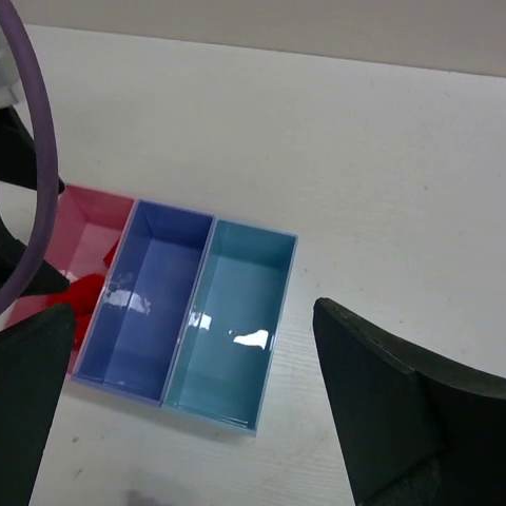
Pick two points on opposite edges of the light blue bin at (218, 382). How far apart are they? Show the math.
Actual span: about 17.4 cm
Opposite edges: (209, 419), (256, 228)
Apparent span = sqrt((256 - 209)^2 + (419 - 228)^2) = 197 px
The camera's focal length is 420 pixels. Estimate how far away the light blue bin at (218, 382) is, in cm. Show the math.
Depth = focal length * actual span / apparent span = 420 * 17.4 / 197 = 37.1 cm
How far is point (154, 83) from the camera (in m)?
0.519
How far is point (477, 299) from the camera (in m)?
0.402
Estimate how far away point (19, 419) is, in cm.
10.6
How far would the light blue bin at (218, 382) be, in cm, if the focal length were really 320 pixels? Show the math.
Depth = focal length * actual span / apparent span = 320 * 17.4 / 197 = 28.3 cm
